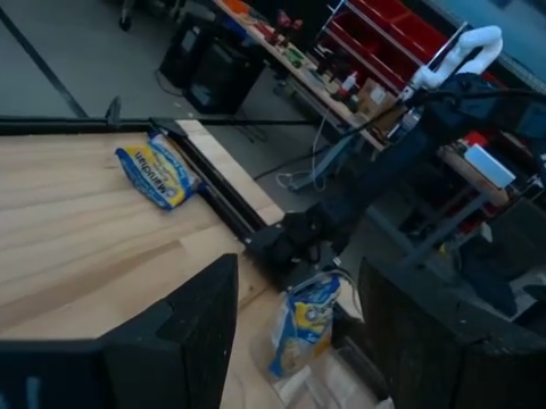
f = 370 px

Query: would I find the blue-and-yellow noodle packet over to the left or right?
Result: left
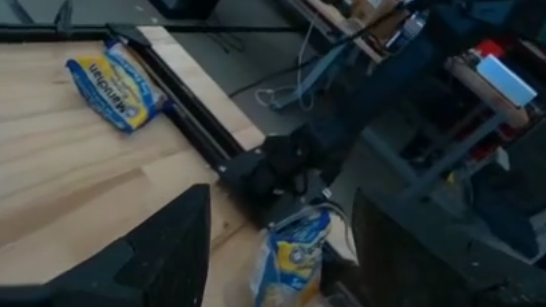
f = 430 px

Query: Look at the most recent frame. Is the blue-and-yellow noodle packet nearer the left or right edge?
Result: left
